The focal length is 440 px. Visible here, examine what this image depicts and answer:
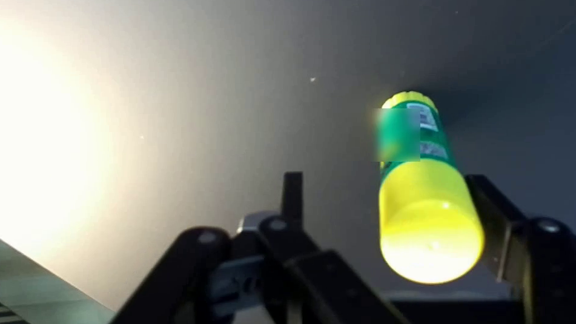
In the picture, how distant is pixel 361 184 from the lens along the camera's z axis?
0.839 feet

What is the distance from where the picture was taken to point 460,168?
0.250 metres

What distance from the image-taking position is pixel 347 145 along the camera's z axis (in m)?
0.246

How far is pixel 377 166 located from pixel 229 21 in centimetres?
11.2

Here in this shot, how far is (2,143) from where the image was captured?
0.251m

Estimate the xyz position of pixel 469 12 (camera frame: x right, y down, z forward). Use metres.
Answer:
(0.090, -0.074, 0.215)

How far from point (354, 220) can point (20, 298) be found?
4.208 ft

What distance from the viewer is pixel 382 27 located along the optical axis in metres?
0.220

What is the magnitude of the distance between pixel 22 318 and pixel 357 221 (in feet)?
4.353

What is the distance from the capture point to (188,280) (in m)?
0.100

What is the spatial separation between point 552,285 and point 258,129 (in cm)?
17.5

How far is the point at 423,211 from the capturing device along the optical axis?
0.142m

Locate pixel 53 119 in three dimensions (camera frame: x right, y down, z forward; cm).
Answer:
(-12.6, -2.3, 24.5)

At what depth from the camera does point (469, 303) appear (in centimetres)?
9.5

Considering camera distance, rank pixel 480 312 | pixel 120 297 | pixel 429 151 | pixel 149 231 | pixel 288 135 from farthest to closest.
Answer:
pixel 120 297, pixel 149 231, pixel 288 135, pixel 429 151, pixel 480 312

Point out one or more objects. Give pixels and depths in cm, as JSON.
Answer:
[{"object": "glue stick", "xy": [430, 212], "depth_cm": 14.1}]

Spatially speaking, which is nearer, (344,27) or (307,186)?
(344,27)

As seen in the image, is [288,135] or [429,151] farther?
[288,135]
